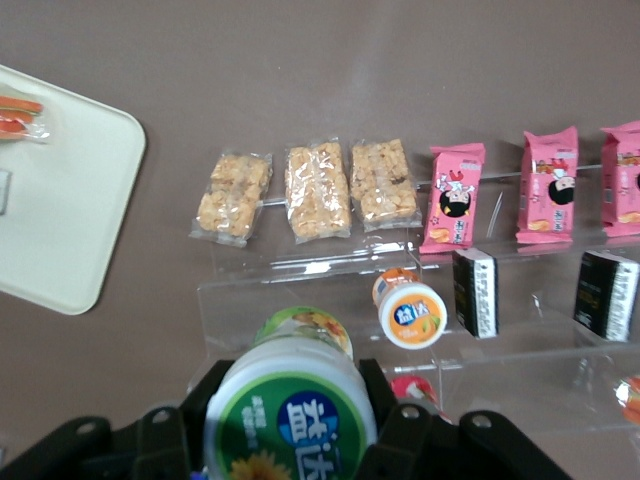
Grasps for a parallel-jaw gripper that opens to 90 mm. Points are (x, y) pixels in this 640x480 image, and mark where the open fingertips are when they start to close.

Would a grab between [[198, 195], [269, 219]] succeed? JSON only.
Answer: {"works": true}

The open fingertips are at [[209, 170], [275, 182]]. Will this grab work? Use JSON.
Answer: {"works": true}

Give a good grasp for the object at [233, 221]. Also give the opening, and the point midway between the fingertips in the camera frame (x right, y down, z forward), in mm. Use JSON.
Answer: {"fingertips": [[201, 189], [267, 214]], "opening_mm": 82, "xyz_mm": [-105, -45, 453]}

